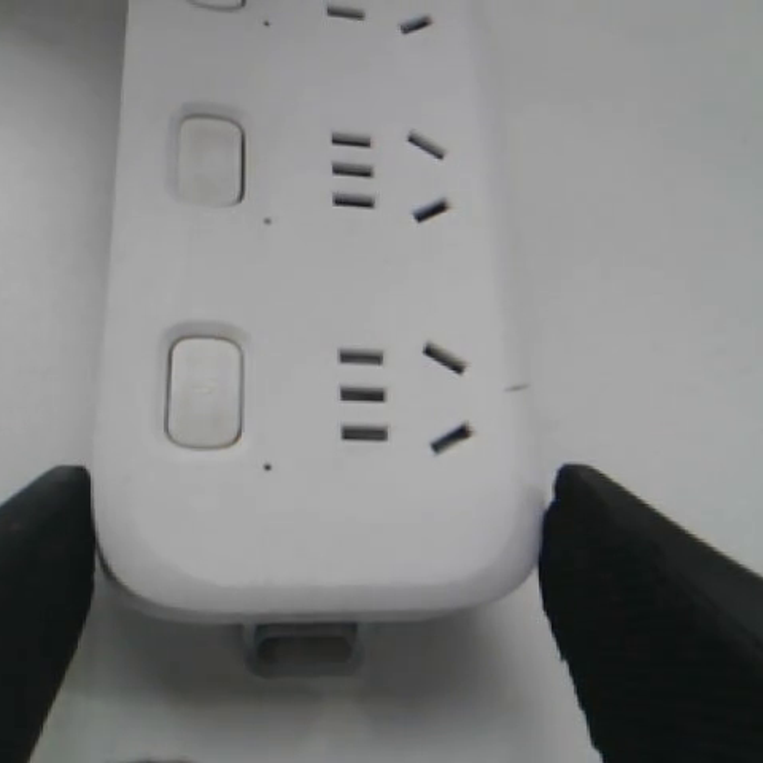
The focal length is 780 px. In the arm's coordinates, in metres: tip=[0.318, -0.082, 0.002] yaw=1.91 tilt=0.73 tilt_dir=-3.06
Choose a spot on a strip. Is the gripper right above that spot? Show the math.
Strip: at (320, 318)
Spot straight below the gripper: (327, 554)
Error right in the image ≈ -0.005 m
Error up in the image ≈ 0.031 m
Image right, in the arm's axes = (cos(yaw), sin(yaw)) = (cos(1.91), sin(1.91)) = (-0.333, 0.943)
Image up, in the arm's axes = (-sin(yaw), cos(yaw)) = (-0.943, -0.333)
Move = error right · image right + error up · image up = -0.005 · (-0.333, 0.943) + 0.031 · (-0.943, -0.333) = (-0.028, -0.015) m
New position = tip + move = (0.318, -0.082) + (-0.028, -0.015) = (0.290, -0.097) m
Length of the move = √((-0.028)² + (-0.015)²) = 0.032 m
Lined up (within 0.02 m)? 0.032 ≥ 0.02, so no
